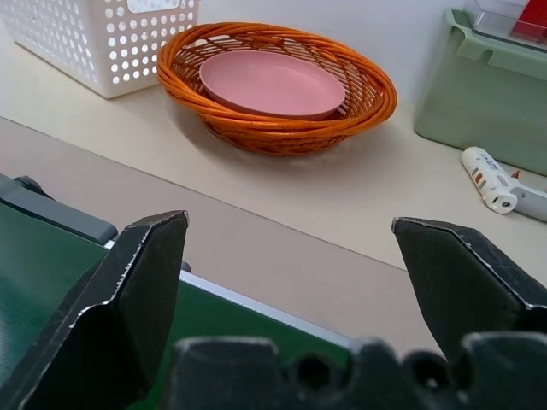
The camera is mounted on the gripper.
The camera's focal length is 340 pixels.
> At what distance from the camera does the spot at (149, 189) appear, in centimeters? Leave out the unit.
29
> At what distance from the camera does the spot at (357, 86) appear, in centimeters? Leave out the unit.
44
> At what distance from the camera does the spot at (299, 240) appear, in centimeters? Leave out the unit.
28
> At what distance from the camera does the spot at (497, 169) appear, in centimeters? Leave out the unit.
38
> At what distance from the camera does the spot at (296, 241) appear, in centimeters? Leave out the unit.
28
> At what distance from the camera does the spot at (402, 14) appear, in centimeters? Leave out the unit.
47
